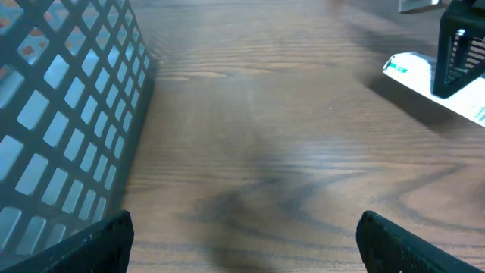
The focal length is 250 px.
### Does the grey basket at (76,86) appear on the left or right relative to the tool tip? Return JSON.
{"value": "left"}

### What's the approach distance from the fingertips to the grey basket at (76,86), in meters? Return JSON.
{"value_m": 0.131}

